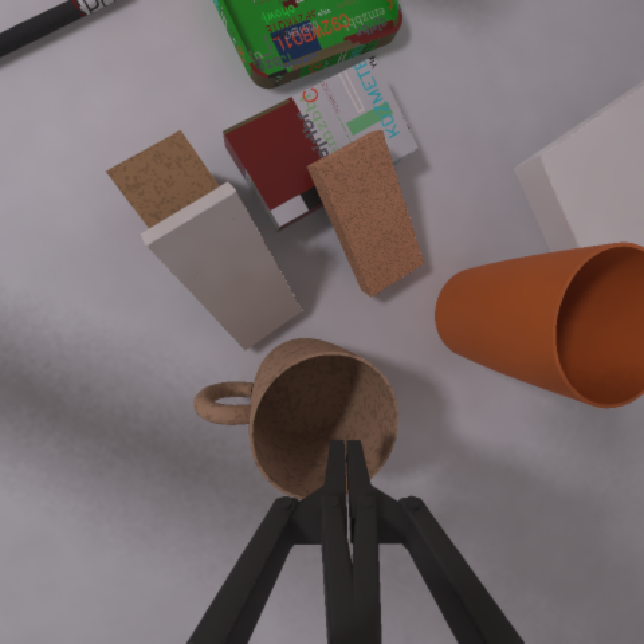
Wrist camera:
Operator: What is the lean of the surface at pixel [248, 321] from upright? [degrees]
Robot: 49°.
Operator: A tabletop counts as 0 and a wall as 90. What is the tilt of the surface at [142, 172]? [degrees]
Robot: 0°.
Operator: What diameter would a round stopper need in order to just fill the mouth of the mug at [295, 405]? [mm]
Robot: 76 millimetres.
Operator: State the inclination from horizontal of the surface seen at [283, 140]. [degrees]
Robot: 0°.
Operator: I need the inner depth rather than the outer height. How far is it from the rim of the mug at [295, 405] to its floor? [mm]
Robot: 73 millimetres.
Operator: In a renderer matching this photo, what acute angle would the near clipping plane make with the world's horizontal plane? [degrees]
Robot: 13°.
